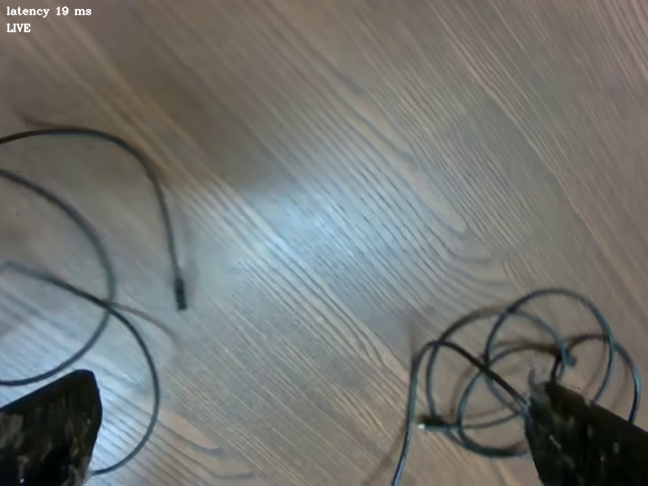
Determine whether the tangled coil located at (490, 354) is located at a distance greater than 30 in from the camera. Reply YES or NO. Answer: NO
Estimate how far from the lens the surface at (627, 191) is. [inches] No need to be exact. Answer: 16
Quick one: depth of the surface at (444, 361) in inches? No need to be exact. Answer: 16
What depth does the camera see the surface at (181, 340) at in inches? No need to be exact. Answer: 14
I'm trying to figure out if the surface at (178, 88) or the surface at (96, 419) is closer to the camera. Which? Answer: surface at (96, 419)
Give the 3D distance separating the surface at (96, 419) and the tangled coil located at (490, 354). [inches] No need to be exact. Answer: 15
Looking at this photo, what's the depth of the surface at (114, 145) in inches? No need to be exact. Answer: 12
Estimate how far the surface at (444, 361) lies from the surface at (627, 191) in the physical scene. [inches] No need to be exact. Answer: 9
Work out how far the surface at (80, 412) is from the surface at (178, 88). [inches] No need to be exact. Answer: 11
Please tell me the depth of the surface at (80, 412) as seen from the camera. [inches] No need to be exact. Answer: 3
